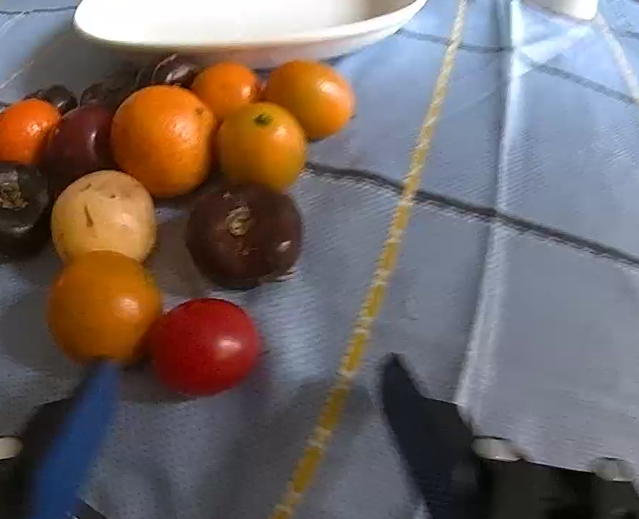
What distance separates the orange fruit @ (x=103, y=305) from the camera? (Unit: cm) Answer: Approximately 11.3cm
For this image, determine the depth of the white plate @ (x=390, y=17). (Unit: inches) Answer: Approximately 8.5in
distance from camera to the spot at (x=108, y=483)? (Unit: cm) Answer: Approximately 10.7cm
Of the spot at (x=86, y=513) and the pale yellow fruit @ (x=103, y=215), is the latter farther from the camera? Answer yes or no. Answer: Yes
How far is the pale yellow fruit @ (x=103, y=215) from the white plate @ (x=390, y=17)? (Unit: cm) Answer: Approximately 18.3cm
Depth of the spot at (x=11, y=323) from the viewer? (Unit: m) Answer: Approximately 0.138m
